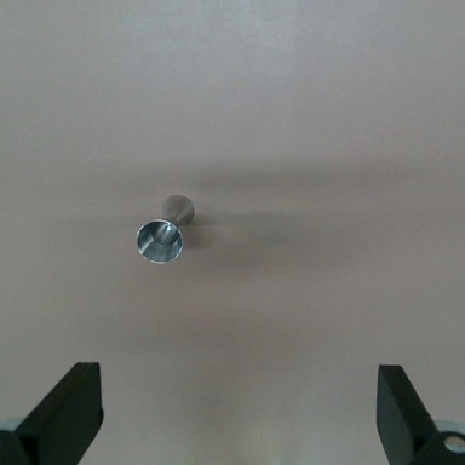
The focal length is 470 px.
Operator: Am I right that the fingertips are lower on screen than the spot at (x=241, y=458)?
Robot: no
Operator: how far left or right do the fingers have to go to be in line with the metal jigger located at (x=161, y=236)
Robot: 105 mm to the left
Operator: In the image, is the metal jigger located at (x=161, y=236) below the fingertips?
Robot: no
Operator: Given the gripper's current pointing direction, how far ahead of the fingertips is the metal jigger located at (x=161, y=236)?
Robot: 324 mm
